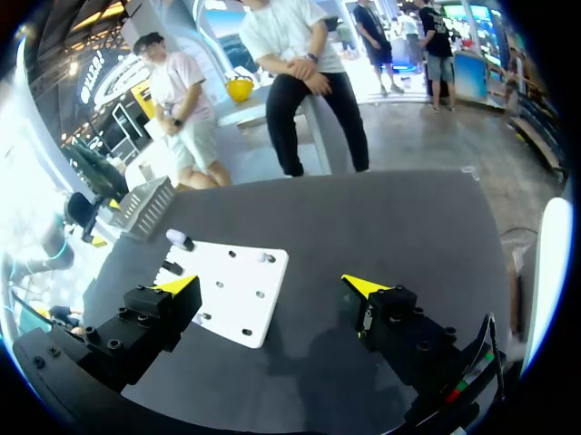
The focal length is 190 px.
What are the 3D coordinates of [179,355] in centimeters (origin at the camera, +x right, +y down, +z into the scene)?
(-17.4, 25.1, 23.0)

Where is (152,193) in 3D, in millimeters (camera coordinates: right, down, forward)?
(-398, -59, 510)

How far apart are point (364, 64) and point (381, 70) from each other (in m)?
0.31

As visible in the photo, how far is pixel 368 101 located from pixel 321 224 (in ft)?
8.38

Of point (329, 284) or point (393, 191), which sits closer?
point (329, 284)

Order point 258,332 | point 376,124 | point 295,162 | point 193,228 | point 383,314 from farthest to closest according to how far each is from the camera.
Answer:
point 376,124, point 295,162, point 193,228, point 258,332, point 383,314

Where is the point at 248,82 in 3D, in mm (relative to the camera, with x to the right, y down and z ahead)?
(-223, -935, 1137)

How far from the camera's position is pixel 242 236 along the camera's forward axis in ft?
1.20

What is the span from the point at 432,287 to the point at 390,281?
0.204 feet

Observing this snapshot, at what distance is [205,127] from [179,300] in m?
1.23

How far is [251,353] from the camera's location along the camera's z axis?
0.686 feet

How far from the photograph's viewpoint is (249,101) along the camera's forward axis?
1160mm

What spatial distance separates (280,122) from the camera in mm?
823

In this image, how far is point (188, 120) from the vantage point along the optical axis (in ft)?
3.29

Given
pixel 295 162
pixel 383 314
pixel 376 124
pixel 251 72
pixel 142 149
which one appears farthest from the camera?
pixel 142 149

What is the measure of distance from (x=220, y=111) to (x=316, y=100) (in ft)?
2.50

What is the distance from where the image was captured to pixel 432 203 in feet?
0.80

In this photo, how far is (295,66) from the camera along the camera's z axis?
685mm

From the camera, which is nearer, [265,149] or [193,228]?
[193,228]

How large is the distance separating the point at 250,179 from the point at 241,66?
2483mm

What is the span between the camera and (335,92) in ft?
2.75

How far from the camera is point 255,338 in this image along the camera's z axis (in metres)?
0.22

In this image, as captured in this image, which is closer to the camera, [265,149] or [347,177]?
[347,177]
